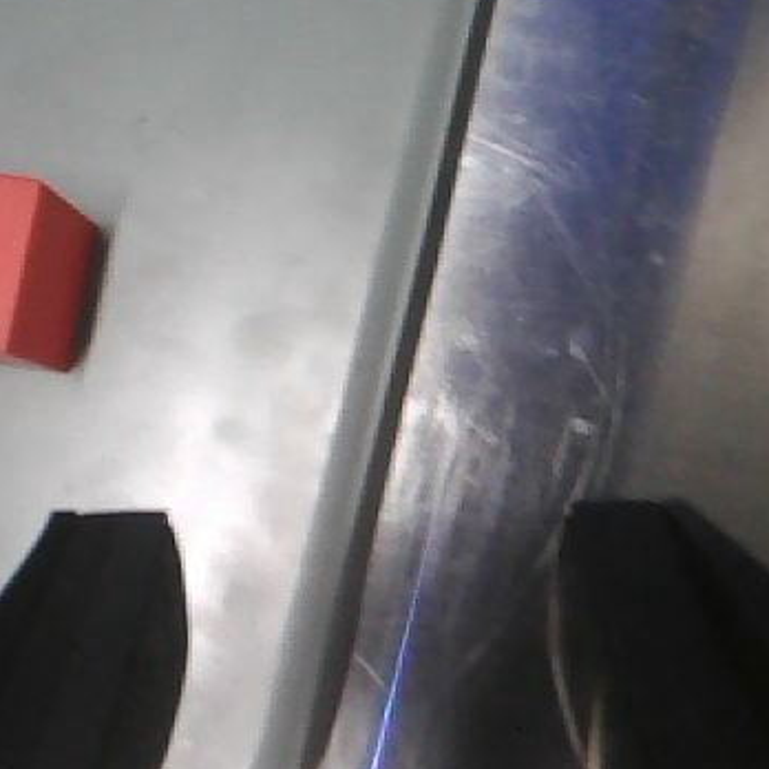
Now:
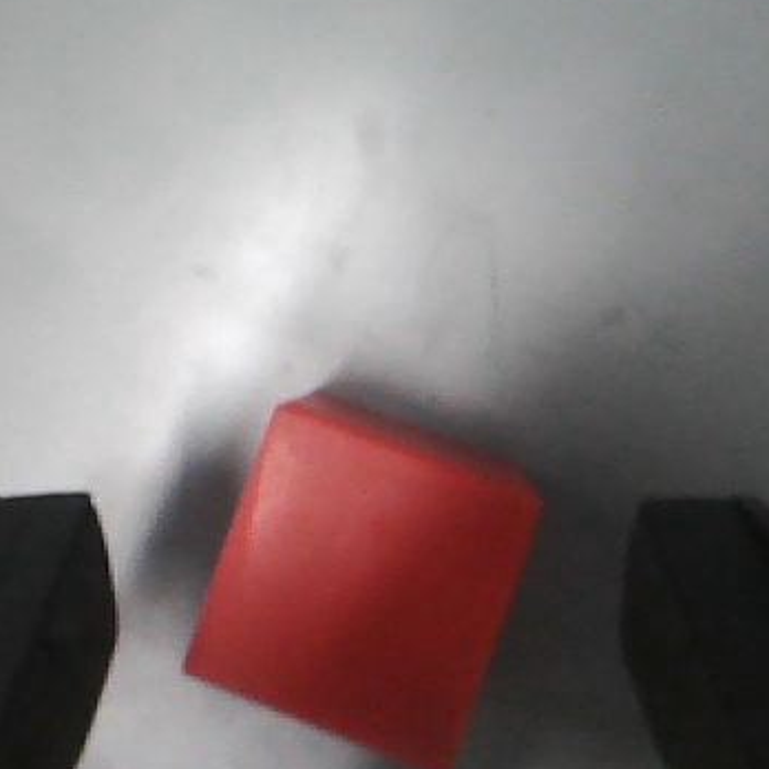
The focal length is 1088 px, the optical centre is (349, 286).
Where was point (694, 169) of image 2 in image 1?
[177, 32]
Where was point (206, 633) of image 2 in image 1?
out of view
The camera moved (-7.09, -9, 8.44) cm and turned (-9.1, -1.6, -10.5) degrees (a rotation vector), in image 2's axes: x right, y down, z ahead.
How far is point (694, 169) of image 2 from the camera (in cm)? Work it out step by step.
In image 1: (177, 32)
Lens distortion: small
With the camera's turn undone = (177, 32) rotated by (9.1, 1.6, 10.5) degrees = (267, -183)
Disparity in x = 267 - 694 = -427 px
Pixels from centre = 267 - 349 = -82 px
Depth = (focal length · move right - pixels from centre · move ahead) / disparity = (1088 · (-7.09) - (-82) · 8.44) / (-427) = (-7713.92 - (-692.08)) / (-427) = -7021.84 / (-427) = 16.4 cm
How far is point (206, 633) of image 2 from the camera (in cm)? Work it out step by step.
In image 1: out of view, so can't triangulate
Depth ≈ 13.2 cm
